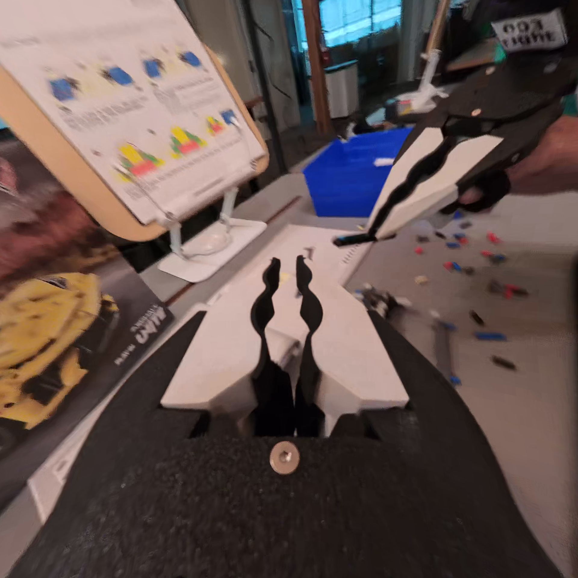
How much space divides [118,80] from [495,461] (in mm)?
526

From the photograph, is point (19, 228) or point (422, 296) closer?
point (19, 228)

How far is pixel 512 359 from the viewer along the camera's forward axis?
9.22 inches

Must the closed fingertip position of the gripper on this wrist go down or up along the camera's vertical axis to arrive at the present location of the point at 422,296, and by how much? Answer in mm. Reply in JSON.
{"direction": "down", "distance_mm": 25}

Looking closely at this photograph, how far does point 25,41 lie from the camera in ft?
0.94

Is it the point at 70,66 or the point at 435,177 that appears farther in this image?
the point at 70,66

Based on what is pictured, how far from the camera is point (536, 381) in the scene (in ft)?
0.71

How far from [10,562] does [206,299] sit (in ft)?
1.03

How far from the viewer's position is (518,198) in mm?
417

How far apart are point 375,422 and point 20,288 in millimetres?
337

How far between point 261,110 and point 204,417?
542.4 centimetres

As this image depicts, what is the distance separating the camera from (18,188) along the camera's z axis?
0.23 meters

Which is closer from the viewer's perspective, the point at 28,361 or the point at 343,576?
the point at 343,576

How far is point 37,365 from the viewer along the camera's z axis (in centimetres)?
25.3

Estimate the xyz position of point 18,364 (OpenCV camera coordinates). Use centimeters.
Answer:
(-26.8, 7.4, 24.0)

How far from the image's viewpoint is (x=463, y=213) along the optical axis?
42.1 cm

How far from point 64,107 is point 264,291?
0.41 m

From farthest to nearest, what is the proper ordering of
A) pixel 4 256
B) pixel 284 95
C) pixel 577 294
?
pixel 284 95
pixel 577 294
pixel 4 256

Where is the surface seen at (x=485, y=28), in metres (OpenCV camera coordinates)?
(2.222, -2.940, 2.739)

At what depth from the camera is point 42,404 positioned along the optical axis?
0.26 meters

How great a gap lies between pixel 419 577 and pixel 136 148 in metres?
0.47

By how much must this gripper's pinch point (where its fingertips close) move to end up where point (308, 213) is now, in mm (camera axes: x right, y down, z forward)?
(45, -161, 413)

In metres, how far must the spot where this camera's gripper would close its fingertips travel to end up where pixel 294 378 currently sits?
0.17

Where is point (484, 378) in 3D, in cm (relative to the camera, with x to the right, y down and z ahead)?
(18.4, 8.4, 22.8)

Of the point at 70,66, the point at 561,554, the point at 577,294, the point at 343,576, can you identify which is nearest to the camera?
the point at 343,576

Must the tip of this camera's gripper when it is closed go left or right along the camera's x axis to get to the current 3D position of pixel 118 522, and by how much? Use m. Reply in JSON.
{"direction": "left", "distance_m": 0.029}

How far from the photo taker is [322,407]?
2.90 inches
